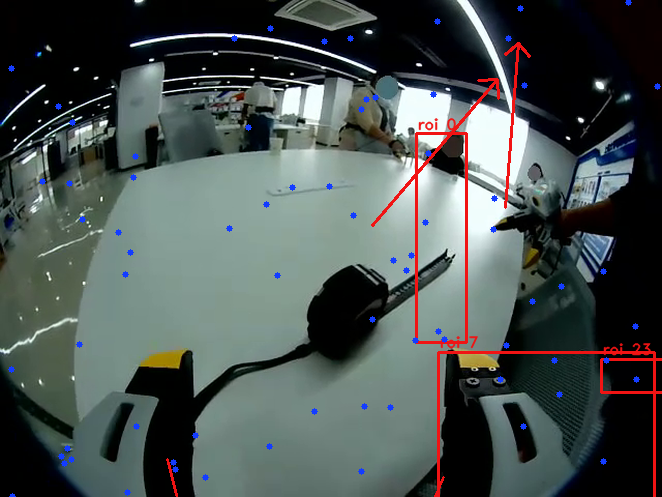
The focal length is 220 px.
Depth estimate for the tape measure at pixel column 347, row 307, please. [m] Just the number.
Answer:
0.184
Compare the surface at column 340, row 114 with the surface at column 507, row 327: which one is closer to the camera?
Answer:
surface at column 507, row 327
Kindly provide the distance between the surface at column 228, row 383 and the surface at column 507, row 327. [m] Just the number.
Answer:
0.429
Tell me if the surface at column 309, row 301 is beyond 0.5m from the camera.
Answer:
nope
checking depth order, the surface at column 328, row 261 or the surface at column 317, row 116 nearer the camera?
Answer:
surface at column 328, row 261
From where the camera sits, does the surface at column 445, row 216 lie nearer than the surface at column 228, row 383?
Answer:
nope
